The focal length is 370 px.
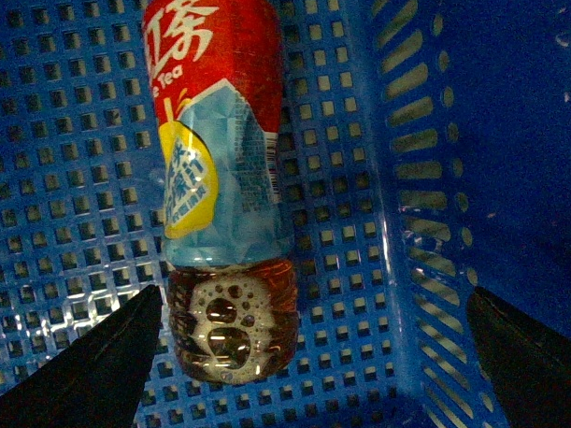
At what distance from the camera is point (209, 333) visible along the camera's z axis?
0.513ft

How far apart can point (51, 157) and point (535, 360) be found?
0.229 m

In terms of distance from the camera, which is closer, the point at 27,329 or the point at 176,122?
the point at 176,122

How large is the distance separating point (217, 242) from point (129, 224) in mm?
81

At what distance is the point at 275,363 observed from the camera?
163 millimetres

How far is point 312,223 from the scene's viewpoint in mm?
217

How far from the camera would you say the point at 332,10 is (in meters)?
0.209

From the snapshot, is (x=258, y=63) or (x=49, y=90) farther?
(x=49, y=90)

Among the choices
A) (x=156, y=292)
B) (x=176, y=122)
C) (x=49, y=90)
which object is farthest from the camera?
(x=49, y=90)

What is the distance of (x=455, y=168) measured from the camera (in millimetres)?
155

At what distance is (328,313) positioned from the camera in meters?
0.222

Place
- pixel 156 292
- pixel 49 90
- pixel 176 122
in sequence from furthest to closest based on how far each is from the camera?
pixel 49 90
pixel 176 122
pixel 156 292

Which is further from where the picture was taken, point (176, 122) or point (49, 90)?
point (49, 90)

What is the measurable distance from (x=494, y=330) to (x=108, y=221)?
0.631 ft

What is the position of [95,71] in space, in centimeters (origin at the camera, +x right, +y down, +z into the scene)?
(-10.3, -7.8, 20.0)

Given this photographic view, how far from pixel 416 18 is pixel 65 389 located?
17.8cm

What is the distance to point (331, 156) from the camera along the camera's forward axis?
215 mm

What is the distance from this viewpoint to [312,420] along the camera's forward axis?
226 mm

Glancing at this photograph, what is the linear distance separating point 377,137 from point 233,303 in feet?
0.403

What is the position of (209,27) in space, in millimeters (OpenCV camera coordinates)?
(-30, -74, 147)

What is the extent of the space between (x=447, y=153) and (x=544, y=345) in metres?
0.099

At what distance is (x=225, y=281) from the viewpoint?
15.6 cm

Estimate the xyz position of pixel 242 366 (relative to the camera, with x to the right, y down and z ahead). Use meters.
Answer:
(-0.018, 0.065, 0.157)
